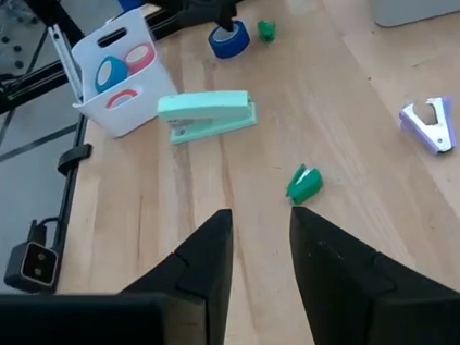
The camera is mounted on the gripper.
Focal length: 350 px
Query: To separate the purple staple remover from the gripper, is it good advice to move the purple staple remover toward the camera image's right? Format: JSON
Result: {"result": "yes"}
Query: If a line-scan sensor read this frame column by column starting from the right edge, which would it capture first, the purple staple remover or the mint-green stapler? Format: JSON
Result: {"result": "the purple staple remover"}
